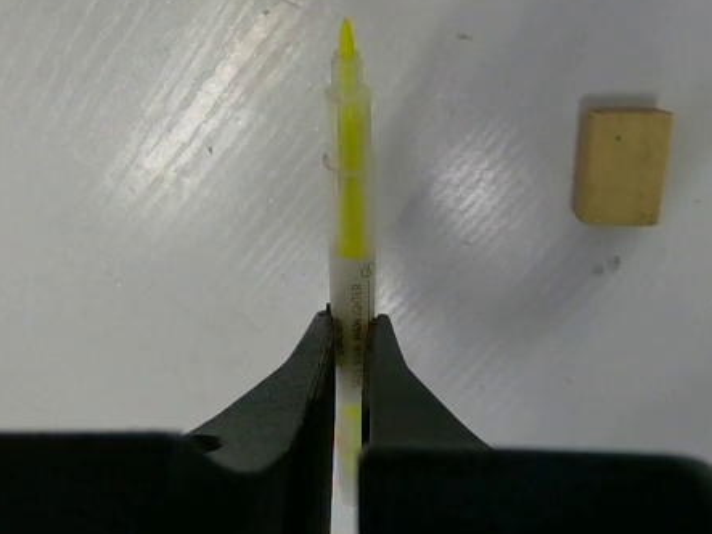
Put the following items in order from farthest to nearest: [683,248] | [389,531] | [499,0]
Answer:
[683,248], [499,0], [389,531]

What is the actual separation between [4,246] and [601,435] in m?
0.21

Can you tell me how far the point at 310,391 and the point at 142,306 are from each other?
0.412ft

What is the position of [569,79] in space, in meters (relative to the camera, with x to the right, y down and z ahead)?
(0.061, -0.053, 0.175)

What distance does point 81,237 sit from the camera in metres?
0.20

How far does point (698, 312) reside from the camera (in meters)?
0.20

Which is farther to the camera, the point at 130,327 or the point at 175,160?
the point at 130,327

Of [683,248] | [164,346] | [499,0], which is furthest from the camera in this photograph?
[164,346]

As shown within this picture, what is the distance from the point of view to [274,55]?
17.6cm

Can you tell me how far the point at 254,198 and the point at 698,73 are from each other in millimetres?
134

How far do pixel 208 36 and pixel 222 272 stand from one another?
0.232ft

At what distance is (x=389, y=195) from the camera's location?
189 mm

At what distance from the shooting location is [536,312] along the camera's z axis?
0.658 feet

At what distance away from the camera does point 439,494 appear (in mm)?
32

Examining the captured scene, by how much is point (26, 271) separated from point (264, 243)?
3.05 inches

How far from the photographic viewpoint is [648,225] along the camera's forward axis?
18.9 cm

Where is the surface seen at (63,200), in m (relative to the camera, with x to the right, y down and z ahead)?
(-0.089, -0.020, 0.194)

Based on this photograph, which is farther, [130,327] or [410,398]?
[130,327]

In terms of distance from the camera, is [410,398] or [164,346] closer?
[410,398]

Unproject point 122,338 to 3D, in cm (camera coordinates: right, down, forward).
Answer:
(-7.7, 2.3, 21.0)

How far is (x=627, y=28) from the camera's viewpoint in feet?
0.56

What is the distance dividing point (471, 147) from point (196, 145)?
0.08m

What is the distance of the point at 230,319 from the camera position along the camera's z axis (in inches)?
8.12
